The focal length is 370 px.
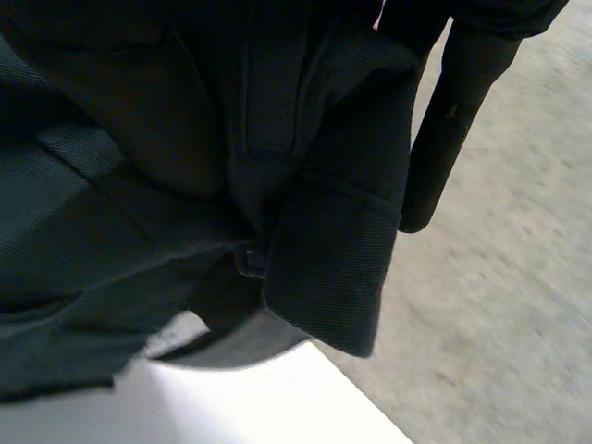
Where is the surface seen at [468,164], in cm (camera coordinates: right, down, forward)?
(25.3, -7.9, 52.2)

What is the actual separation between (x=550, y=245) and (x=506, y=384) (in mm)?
200

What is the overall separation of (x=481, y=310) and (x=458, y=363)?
8.5 cm

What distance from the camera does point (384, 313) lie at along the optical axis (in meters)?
0.57

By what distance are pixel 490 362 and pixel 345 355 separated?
0.691 feet

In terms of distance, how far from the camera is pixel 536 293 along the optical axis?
0.49 metres

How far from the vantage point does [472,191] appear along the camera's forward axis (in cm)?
51.9

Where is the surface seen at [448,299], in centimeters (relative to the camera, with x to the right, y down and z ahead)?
(22.7, 11.7, 52.9)

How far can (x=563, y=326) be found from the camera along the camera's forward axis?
0.47m

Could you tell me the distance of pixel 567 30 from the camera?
477mm

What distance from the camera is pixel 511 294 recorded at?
1.634 ft

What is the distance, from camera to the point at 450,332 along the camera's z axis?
0.53 metres

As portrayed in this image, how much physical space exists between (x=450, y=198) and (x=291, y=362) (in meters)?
0.33

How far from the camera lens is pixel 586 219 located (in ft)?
1.53

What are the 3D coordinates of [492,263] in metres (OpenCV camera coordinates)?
(0.280, 0.062, 0.508)

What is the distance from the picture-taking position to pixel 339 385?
0.56m

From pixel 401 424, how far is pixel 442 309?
189 millimetres

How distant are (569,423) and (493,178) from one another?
335 millimetres
